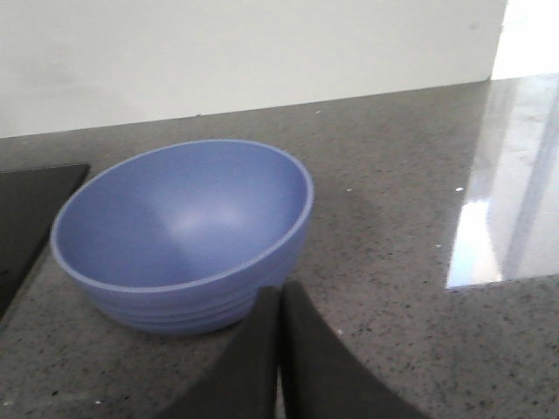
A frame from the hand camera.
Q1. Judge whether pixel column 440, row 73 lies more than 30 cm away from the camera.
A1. Yes.

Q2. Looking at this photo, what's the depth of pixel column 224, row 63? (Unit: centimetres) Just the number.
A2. 52.5

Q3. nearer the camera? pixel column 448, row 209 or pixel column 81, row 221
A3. pixel column 81, row 221

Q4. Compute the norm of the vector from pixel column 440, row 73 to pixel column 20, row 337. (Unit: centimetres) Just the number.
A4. 53.6

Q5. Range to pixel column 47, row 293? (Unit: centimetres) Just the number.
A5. 30.3

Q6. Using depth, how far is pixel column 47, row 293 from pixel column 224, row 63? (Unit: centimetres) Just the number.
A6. 33.6

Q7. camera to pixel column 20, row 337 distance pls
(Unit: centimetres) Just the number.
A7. 27.2

